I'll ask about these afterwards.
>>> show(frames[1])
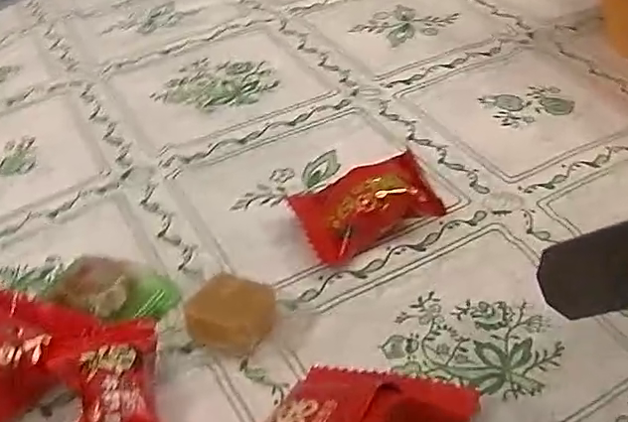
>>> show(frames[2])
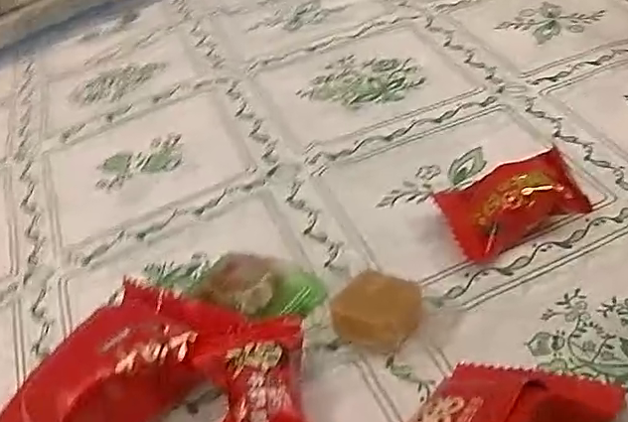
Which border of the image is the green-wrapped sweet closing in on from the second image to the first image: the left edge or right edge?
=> left edge
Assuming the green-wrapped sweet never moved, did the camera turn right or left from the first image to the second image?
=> left
